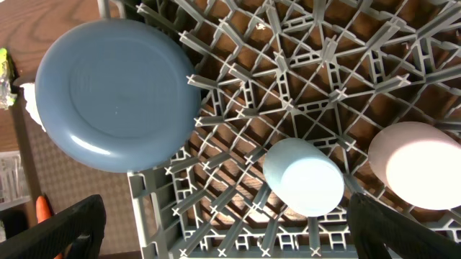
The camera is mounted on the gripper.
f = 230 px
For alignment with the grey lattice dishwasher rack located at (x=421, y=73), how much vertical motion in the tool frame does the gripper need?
Up by 0.018 m
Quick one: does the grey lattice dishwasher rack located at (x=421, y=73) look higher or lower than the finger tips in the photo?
Higher
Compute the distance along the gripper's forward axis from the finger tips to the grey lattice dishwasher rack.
0.201 m
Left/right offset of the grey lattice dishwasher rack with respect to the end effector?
Right by 0.224 m
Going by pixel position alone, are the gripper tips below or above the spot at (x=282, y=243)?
Above
